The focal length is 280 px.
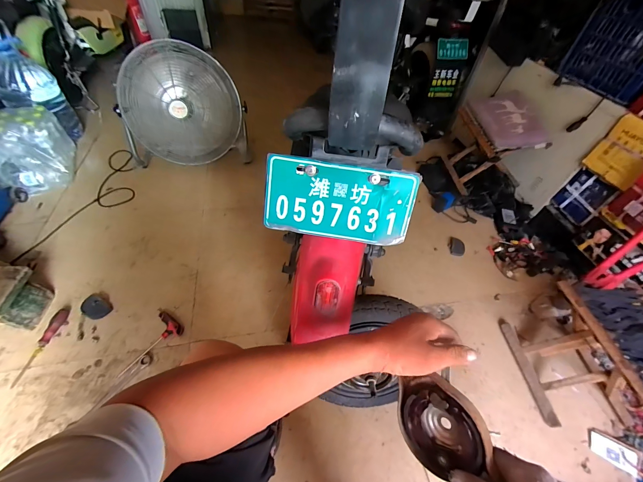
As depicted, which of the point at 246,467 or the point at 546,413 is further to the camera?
the point at 546,413

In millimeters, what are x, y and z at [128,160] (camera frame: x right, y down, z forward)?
(-1038, -432, 1521)

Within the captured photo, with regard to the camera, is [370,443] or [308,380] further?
[370,443]

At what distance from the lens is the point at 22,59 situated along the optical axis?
1.617 m

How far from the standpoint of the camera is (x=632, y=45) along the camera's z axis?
0.943 m

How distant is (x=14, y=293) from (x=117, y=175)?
80.5 centimetres

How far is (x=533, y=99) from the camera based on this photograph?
1261 millimetres

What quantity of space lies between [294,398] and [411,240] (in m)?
1.023

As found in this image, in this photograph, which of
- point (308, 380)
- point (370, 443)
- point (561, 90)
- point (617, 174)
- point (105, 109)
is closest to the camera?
point (308, 380)

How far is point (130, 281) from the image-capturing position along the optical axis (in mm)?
980

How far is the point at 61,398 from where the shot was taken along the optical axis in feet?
2.508

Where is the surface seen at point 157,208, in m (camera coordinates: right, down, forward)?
(-0.733, -0.145, 1.269)

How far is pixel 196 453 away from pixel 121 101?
1570 millimetres

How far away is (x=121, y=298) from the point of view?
94.1 centimetres

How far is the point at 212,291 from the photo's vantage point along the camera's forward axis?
98.4 cm

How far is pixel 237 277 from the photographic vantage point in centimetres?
100.6

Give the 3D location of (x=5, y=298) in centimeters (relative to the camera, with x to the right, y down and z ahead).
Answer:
(-87.1, 15.7, 77.9)

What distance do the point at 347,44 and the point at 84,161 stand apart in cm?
190.6

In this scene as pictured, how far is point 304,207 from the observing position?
36.5 cm

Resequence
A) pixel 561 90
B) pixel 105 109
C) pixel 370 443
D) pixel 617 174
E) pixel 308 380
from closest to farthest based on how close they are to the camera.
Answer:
pixel 308 380 → pixel 370 443 → pixel 617 174 → pixel 561 90 → pixel 105 109

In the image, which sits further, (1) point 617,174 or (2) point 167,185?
(2) point 167,185

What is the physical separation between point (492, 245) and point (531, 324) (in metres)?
0.371

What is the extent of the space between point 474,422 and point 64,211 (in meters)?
1.663
